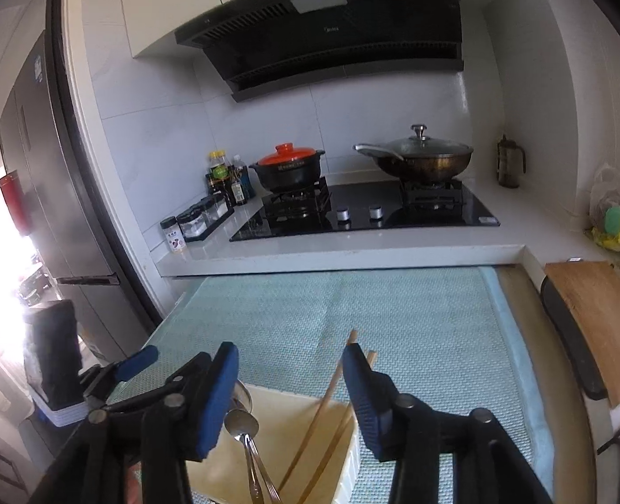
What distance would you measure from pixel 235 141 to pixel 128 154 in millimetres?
534

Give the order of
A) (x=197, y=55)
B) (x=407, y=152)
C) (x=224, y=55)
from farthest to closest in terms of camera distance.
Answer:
(x=197, y=55), (x=224, y=55), (x=407, y=152)

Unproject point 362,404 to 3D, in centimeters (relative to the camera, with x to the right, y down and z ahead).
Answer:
(1.9, 5.3, 8.3)

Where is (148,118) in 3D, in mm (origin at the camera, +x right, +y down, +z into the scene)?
(-547, -485, 745)

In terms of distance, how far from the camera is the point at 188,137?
0.957 metres

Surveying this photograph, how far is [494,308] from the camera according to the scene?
425 mm

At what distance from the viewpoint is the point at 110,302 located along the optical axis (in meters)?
0.899

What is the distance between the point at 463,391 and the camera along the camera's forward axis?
309 mm

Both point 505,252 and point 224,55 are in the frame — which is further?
point 224,55

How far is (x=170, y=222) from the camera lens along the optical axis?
2.531ft

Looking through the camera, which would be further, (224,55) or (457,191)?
(224,55)

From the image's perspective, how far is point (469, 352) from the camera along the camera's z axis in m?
0.364

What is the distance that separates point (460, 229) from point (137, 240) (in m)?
0.904

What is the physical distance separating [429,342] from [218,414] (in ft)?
1.354

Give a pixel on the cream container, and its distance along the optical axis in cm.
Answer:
(337, 500), 14.1 cm

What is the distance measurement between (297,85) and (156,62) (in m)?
0.575

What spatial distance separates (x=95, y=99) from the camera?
51.1 cm

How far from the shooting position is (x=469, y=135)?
0.878m
